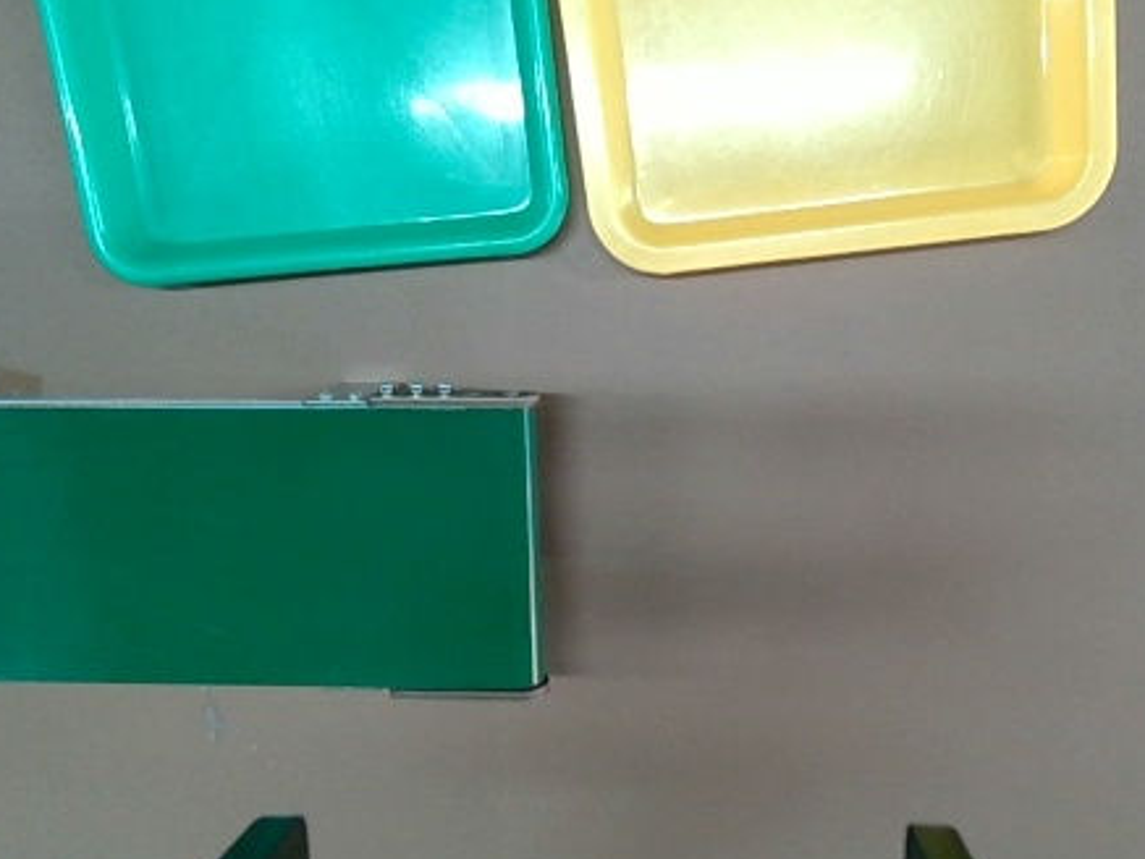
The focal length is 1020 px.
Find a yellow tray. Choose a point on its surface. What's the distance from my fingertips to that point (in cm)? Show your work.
Where the fingertips would meet: at (616, 849), depth ≈ 16.4 cm
Yellow tray: at (842, 51), depth ≈ 51.5 cm
Forward = object depth - fingertip depth = 51.5 - 16.4 = 35.1 cm
Right of the fingertips ≈ 9.2 cm
Down from the fingertips ≈ -27.9 cm
Total distance = √(forward² + right² + down²) = √(35.1² + 9.2² + (-27.9)²) = 45.8 cm
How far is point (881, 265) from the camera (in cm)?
54.1
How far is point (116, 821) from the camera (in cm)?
63.4
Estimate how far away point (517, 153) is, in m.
0.532
